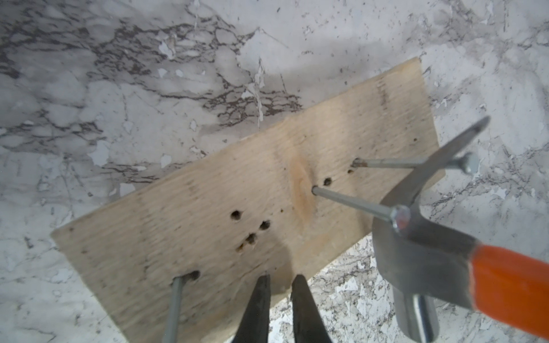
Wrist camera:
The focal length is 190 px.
does the gripper need to shift right to line up with the pale wooden board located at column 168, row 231
A. No
B. Yes
Answer: A
you need to point at the pale wooden board - up or down in your camera picture?
A. up
B. down
Answer: A
